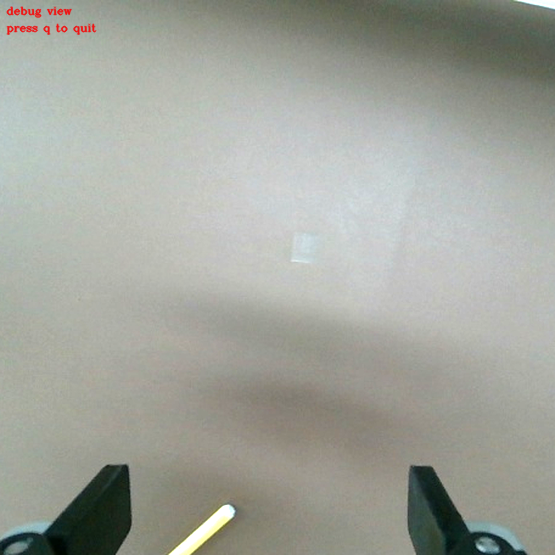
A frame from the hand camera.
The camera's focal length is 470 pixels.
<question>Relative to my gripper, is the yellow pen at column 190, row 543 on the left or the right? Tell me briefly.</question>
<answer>It's left for the yellow pen at column 190, row 543.</answer>
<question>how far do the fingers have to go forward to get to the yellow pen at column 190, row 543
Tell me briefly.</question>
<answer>Something like 33.5cm.</answer>
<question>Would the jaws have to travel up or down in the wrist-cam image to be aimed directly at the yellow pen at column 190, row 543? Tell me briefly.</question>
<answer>Down, in the camera frame.</answer>
